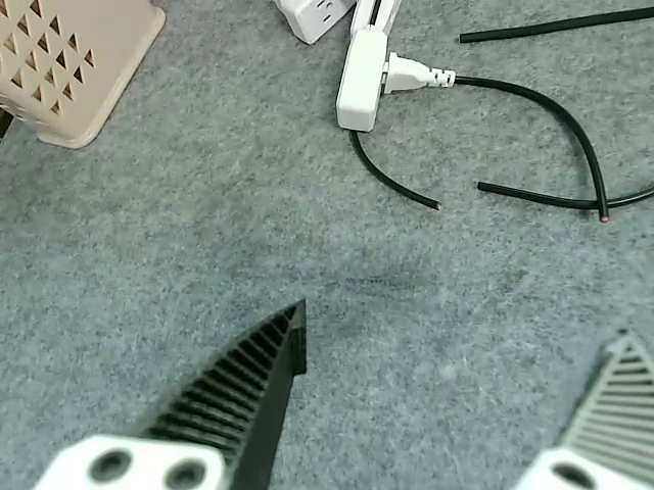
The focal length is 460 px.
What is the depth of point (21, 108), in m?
0.32
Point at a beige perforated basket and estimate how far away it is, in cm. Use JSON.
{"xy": [61, 61], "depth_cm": 32.5}
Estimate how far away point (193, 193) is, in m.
0.30
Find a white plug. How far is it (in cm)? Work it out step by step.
Location: (409, 75)
Edge pixels: (387, 72), (454, 75)
Apparent size = sqrt((454 - 387)**2 + (75 - 72)**2) = 67 px
Real size ~ 3.8 cm
Depth = focal length * real size / apparent size = 460 * 3.8 / 67 = 26.1 cm
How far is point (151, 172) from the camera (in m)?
0.32
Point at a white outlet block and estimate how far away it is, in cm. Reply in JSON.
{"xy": [360, 77], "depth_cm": 24.4}
